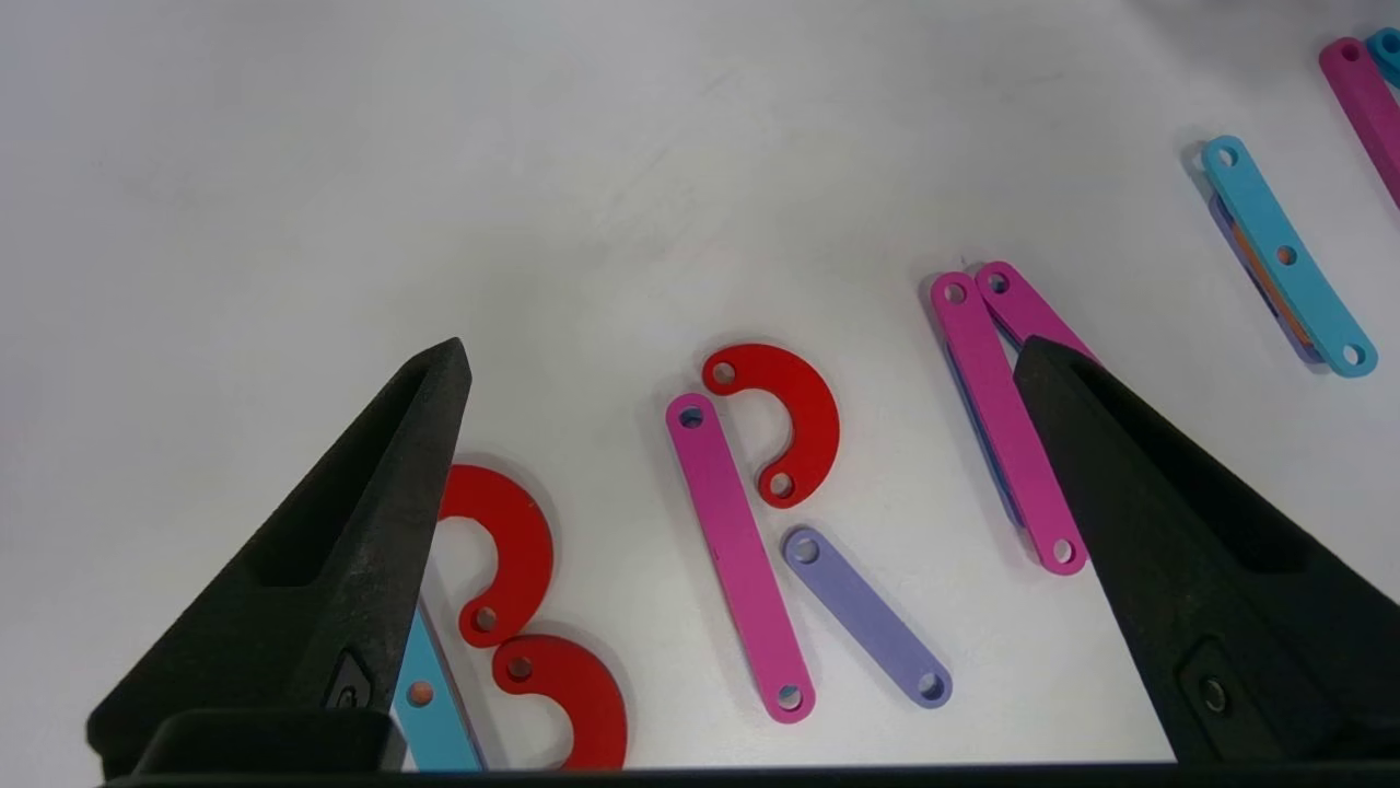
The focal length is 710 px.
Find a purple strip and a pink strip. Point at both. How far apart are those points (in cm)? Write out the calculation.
Purple strip: pixel (871, 617), depth ≈ 27.7 cm
Pink strip: pixel (737, 557), depth ≈ 27.1 cm
Offset in the image plane ≈ 5.9 cm
Depth offset = 27.7 − 27.1 = 0.6 cm
Straight-line distance = √(offset in the image plane² + depth offset²) = √(5.9² + 0.6²) = 5.9 cm
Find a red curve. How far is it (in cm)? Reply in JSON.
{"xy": [817, 420], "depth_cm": 28.7}
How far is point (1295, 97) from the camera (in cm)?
33.1
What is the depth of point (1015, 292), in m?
0.294
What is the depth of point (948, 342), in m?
0.292
